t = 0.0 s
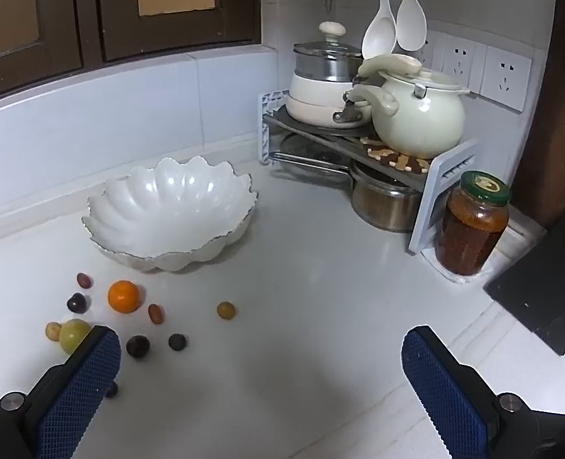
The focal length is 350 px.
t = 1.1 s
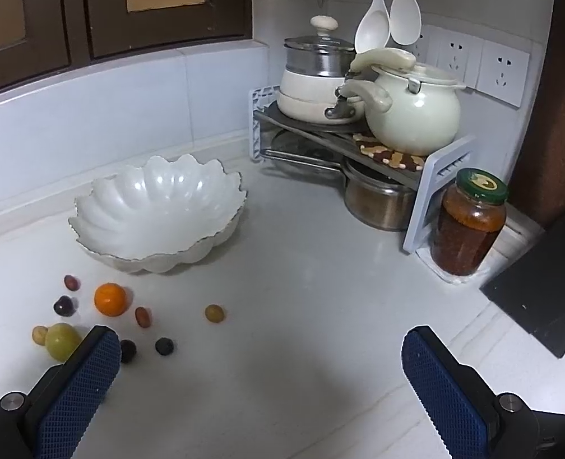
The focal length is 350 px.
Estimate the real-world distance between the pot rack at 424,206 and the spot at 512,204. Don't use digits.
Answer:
eighteen centimetres
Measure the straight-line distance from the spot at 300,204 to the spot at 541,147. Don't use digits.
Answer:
forty-three centimetres
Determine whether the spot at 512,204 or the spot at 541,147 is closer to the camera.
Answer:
the spot at 541,147
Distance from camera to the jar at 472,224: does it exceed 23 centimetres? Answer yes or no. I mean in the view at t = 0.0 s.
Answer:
yes
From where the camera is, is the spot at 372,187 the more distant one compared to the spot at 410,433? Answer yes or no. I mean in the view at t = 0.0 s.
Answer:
yes
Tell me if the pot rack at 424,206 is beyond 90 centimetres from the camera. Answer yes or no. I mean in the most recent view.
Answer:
no
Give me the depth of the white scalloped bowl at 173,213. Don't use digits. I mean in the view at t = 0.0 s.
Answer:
sixty centimetres
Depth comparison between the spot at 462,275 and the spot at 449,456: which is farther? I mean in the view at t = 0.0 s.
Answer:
the spot at 462,275
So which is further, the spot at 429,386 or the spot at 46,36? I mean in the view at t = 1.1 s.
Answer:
the spot at 46,36
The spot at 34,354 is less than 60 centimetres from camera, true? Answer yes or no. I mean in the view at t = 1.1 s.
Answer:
yes
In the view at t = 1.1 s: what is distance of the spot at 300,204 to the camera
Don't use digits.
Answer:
sixty-two centimetres
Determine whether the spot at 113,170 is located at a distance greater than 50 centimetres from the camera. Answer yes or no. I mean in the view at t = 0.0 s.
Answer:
yes
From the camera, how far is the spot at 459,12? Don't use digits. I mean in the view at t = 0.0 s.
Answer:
forty-five centimetres
